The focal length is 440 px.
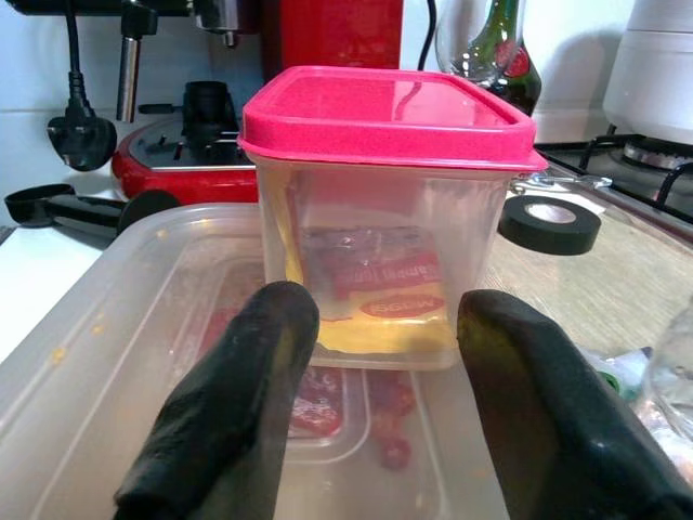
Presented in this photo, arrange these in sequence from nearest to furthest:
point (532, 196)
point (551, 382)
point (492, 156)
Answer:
point (551, 382), point (492, 156), point (532, 196)

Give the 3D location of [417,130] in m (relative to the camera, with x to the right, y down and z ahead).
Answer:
(0.017, -0.031, 0.106)

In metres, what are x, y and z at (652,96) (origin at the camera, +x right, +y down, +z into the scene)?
(0.303, -0.162, 0.432)

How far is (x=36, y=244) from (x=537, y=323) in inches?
13.06

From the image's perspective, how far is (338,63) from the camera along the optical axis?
1.006 ft

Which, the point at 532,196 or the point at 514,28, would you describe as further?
the point at 514,28

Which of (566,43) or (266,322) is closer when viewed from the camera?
(266,322)

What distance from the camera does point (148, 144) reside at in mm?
382

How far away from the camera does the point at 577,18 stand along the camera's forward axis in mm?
543

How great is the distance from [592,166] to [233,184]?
0.381 metres

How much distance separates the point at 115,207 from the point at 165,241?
0.410 ft

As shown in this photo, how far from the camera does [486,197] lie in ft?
0.383

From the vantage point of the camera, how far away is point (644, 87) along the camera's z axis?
43.6 centimetres

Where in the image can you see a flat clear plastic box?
[107,359]

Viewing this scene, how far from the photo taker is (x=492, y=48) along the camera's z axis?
1.429ft

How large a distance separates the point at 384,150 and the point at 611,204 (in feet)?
1.238

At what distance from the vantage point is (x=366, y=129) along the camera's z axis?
0.338 feet

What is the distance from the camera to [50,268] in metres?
0.274

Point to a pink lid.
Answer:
(390, 121)
